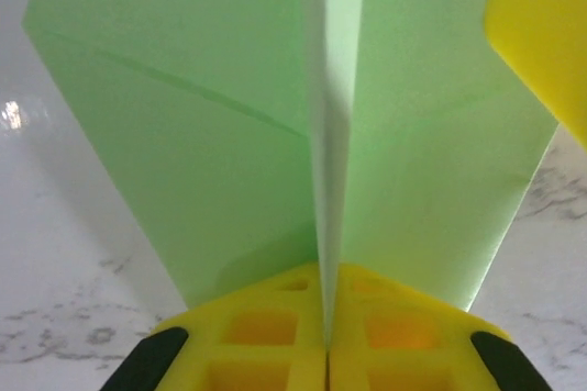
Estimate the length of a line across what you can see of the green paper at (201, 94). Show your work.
Physical size ~ 4.9 cm
Edge pixels: (67, 100), (307, 90)
Size in the image = sqrt((307 - 67)**2 + (100 - 90)**2) = 240 px
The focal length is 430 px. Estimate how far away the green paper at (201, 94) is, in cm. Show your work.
Distance = focal length * physical size / size in the image = 430 * 4.9 / 240 = 8.8 cm
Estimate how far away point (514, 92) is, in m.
0.103
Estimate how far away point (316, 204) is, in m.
0.100
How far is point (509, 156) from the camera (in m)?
0.106
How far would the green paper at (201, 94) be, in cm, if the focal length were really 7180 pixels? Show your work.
Distance = focal length * physical size / size in the image = 7180 * 4.9 / 240 = 146.6 cm
